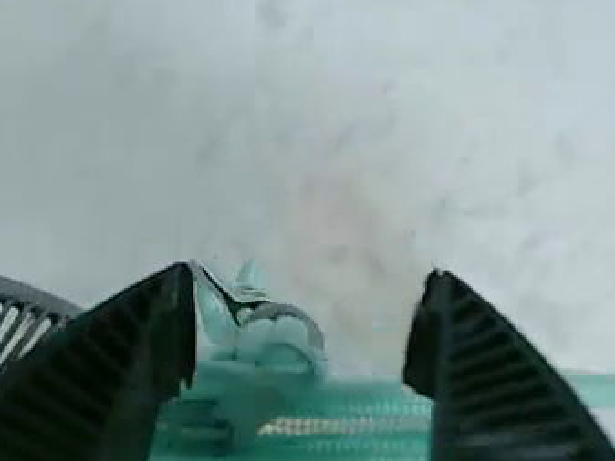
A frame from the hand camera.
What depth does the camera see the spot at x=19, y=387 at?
Approximately 102 millimeters
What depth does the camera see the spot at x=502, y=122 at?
Approximately 385 millimeters
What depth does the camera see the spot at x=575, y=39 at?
Approximately 399 millimeters
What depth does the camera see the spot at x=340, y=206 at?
Approximately 367 millimeters
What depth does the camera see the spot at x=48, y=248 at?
Approximately 353 millimeters
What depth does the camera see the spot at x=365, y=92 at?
Approximately 384 millimeters
